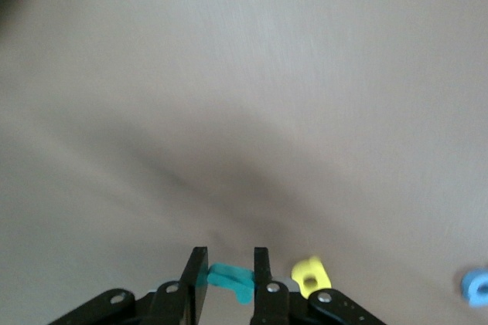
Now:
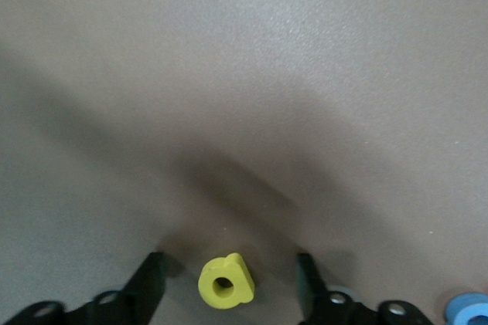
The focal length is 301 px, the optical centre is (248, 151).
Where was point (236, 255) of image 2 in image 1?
[315, 258]
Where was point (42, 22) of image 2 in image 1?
[180, 112]
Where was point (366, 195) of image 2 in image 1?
[402, 209]
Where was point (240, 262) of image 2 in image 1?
[319, 263]
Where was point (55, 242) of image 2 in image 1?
[183, 262]
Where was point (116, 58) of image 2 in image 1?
[231, 132]
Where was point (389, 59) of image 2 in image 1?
[411, 120]
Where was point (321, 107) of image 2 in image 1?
[369, 154]
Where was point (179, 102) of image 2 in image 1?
[275, 157]
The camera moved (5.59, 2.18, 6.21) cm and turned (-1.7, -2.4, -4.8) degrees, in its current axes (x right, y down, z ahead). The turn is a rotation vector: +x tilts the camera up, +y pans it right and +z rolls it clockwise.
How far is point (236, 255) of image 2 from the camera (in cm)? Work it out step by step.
Match in image 1: (315, 258)
Lens distortion: small
Corrected for the turn = (315, 258) rotated by (1.7, 2.4, 4.8) degrees = (319, 255)
Parallax in x = 319 - 236 = 83 px
Pixels from centre = 319 - 248 = 71 px
Depth = (focal length · move right - pixels from centre · move ahead) / parallax = (301 · 5.59 - 71 · 6.21) / 83 = (1682.59 - 440.91) / 83 = 1241.68 / 83 = 15.0 cm
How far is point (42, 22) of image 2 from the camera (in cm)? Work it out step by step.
Match in image 1: (180, 112)
Lens distortion: small
Corrected for the turn = (180, 112) rotated by (1.7, 2.4, 4.8) degrees = (197, 98)
Parallax in x = 197 - 42 = 155 px
Pixels from centre = 197 - 248 = -51 px
Depth = (focal length · move right - pixels from centre · move ahead) / parallax = (301 · 5.59 - (-51) · 6.21) / 155 = (1682.59 - (-316.71)) / 155 = 1999.3 / 155 = 12.9 cm
